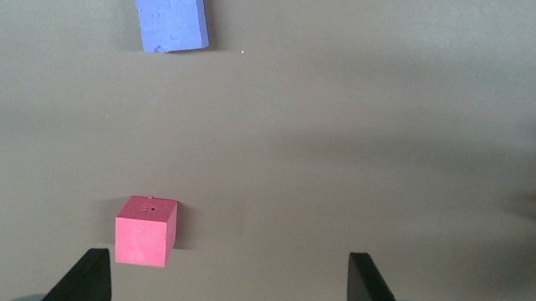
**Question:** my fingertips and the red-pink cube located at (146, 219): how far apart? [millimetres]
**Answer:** 328 millimetres

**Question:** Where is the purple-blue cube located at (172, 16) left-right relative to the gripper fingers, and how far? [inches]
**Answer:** 2.9 inches left

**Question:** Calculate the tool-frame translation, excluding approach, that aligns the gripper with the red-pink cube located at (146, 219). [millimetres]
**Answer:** 116 millimetres left, 77 millimetres down

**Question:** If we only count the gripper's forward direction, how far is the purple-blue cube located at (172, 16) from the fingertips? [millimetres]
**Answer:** 260 millimetres

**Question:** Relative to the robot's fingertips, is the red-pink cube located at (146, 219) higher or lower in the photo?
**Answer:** higher

